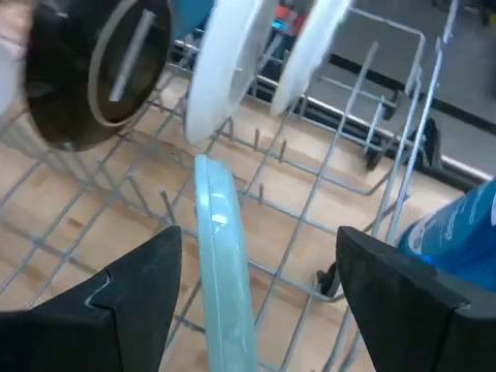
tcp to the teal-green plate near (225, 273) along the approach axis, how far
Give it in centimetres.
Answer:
3.1
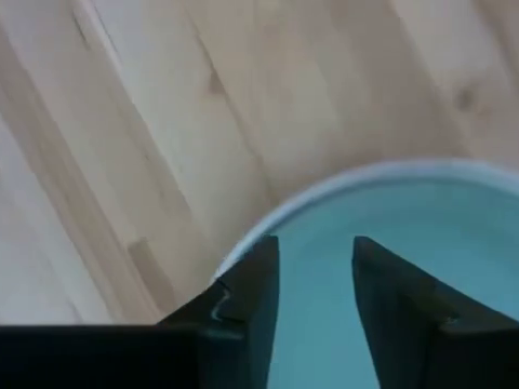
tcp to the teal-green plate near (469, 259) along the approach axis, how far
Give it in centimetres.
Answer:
4.2
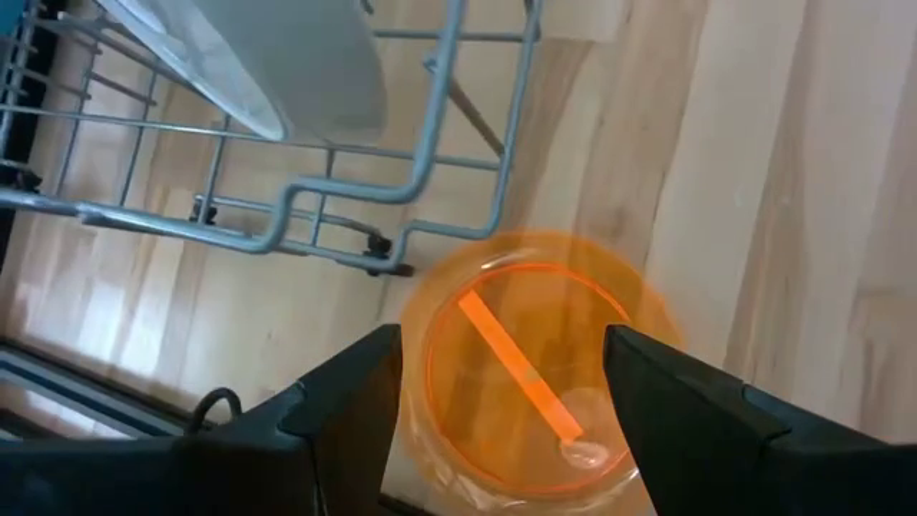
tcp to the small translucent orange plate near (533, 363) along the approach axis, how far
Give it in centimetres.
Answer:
12.2
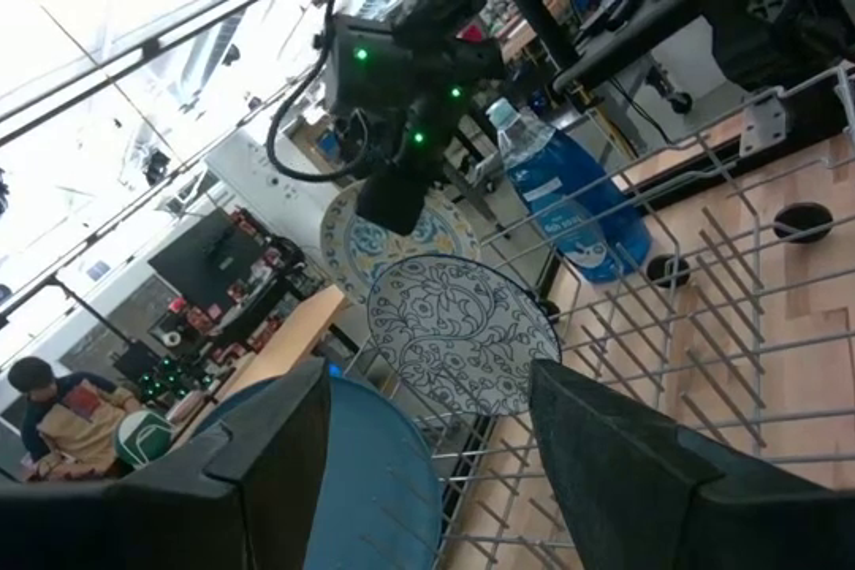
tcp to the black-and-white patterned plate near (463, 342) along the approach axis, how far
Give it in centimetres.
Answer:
39.4
